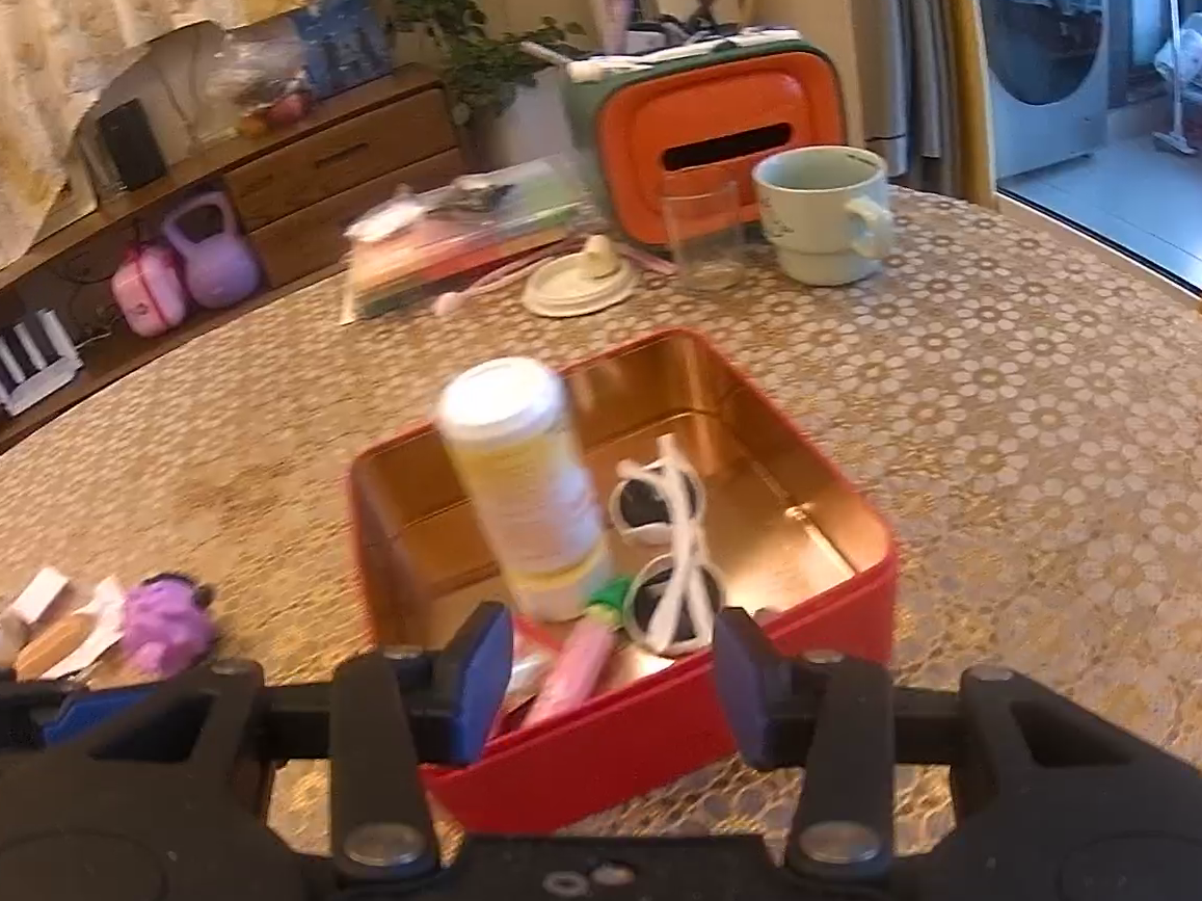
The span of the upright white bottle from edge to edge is 0.04 m.
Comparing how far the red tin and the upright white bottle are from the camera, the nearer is the red tin.
